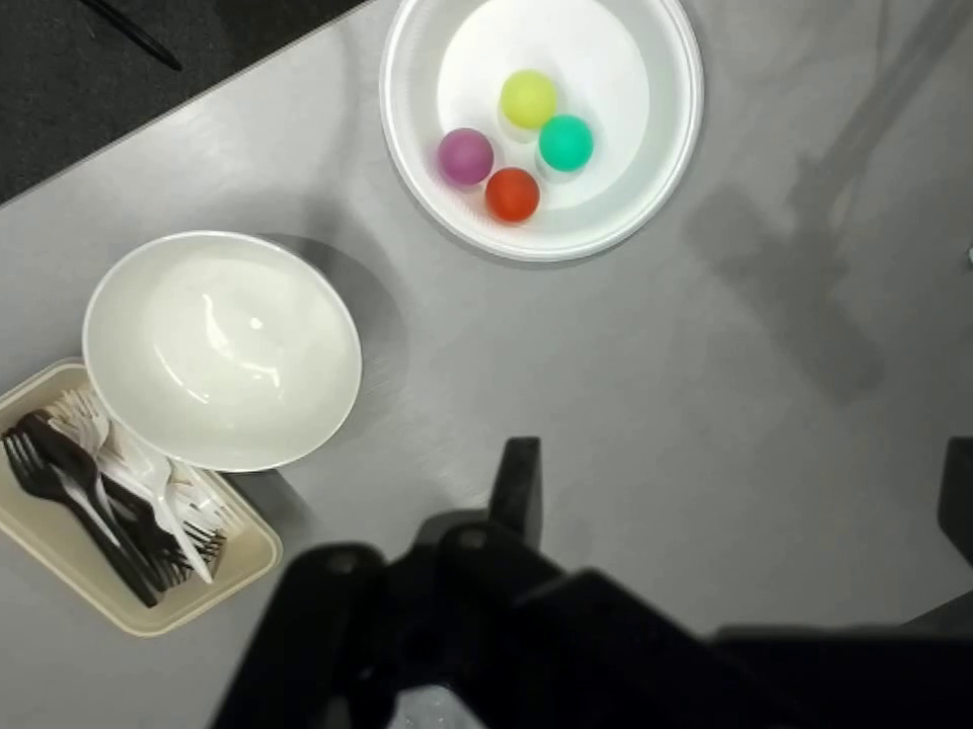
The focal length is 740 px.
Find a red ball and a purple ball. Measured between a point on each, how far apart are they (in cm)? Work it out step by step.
Red ball: at (513, 193), depth ≈ 52.0 cm
Purple ball: at (463, 148), depth ≈ 50.7 cm
Difference in the image plane ≈ 4.3 cm
Depth difference = 52.0 − 50.7 = 1.3 cm
Distance = √(difference in the image plane² + depth difference²) = √(4.3² + 1.3²) = 4.5 cm
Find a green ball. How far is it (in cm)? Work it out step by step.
Location: (567, 145)
Opposite edges: (567, 115), (567, 171)
Span in the image = 171 − 115 = 56 px
Actual span ≈ 3.7 cm
Depth = focal length × actual span ÷ span in the image = 740 × 3.7 ÷ 56 = 48.9 cm
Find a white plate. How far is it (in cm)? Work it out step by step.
Location: (612, 47)
Opposite edges: (385, 130), (698, 130)
Span in the image = 698 − 385 = 313 px
Actual span ≈ 22.3 cm
Depth = focal length × actual span ÷ span in the image = 740 × 22.3 ÷ 313 = 52.7 cm
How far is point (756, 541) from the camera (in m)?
0.723
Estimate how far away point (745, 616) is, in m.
0.758
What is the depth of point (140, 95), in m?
1.164
